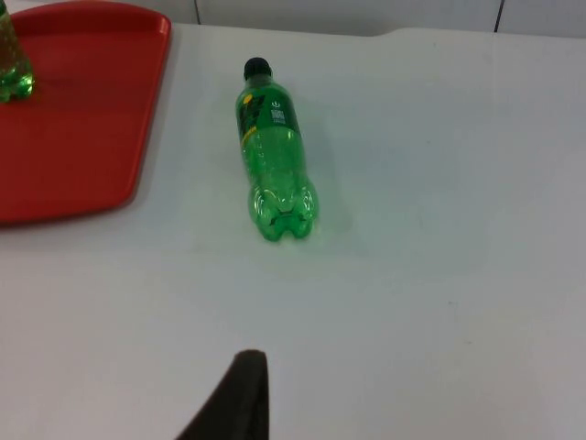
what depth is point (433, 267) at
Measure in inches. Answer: 19.0 inches
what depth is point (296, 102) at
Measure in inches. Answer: 25.1 inches
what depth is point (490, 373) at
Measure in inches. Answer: 16.4 inches
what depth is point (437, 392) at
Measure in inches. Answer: 16.1 inches
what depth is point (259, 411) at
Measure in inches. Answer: 3.5 inches
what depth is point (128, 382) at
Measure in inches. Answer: 16.8 inches
